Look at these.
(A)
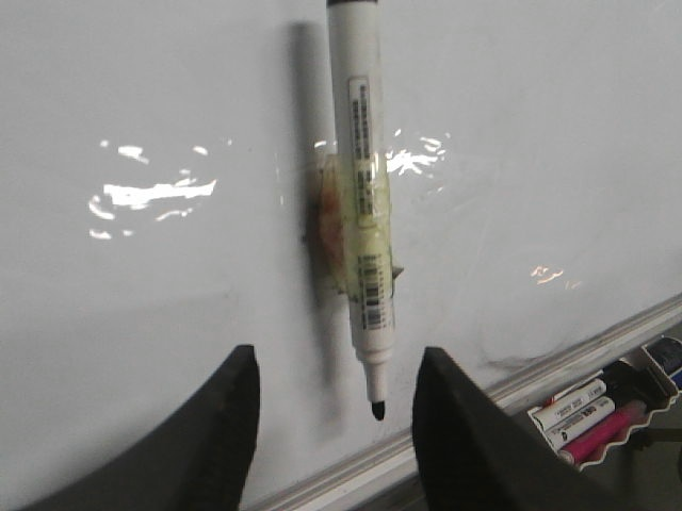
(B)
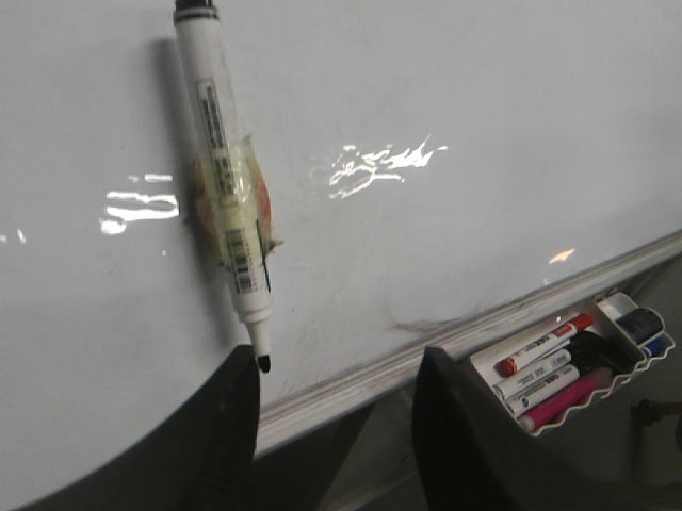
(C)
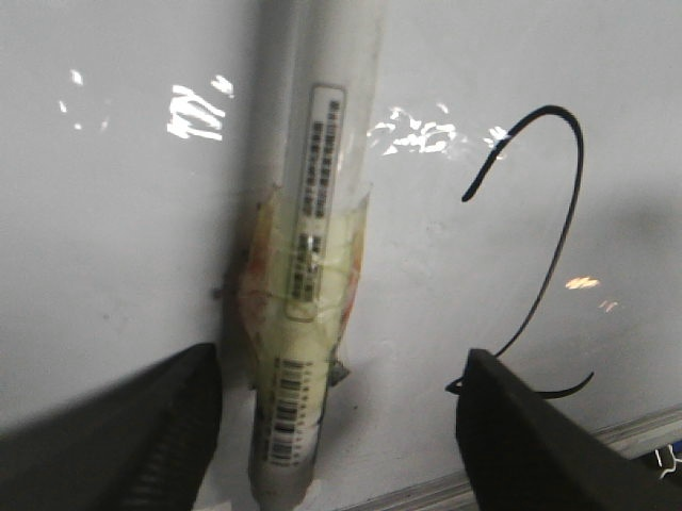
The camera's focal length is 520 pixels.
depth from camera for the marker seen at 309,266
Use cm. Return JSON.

{"value_cm": 9.8}

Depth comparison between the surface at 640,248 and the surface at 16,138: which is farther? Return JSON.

{"value": "surface at 640,248"}

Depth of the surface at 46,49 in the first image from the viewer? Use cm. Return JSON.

{"value_cm": 14.4}

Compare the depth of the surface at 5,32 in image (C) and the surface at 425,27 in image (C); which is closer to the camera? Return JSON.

{"value": "surface at 5,32 in image (C)"}

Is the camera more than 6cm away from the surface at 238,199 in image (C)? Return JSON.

{"value": true}

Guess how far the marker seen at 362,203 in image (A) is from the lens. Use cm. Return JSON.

{"value_cm": 16.5}

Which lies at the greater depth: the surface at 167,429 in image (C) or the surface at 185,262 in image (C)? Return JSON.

{"value": "surface at 185,262 in image (C)"}

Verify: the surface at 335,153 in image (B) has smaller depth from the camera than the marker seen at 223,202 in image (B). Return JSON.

{"value": false}

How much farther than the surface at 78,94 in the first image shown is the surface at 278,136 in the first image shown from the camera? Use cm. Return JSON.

{"value_cm": 3.2}

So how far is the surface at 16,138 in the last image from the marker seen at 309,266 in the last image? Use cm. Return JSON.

{"value_cm": 5.6}

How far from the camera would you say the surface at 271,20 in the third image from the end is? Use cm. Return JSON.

{"value_cm": 17.6}

